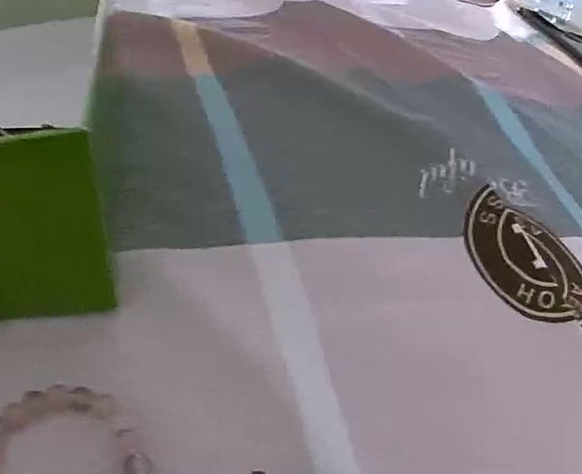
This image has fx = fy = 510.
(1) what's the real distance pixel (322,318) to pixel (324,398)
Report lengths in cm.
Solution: approx 3.2 cm
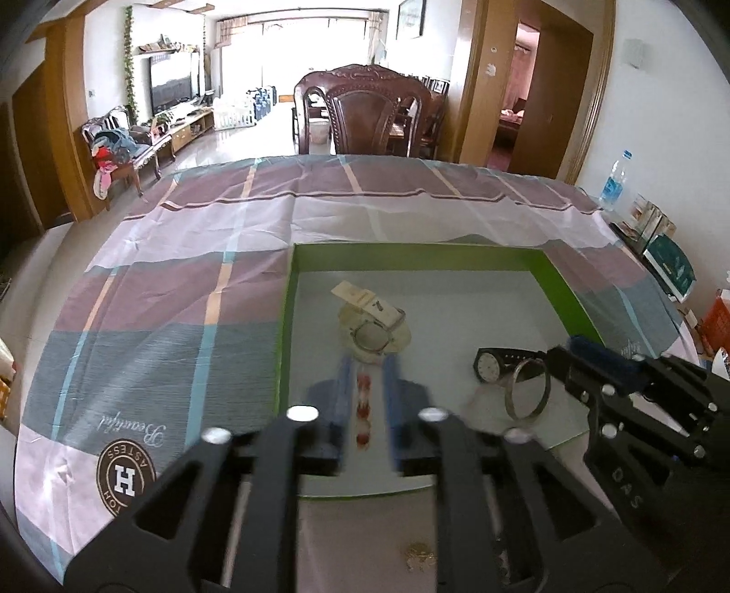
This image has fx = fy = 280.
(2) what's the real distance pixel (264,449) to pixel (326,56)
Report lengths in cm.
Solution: approx 573.0 cm
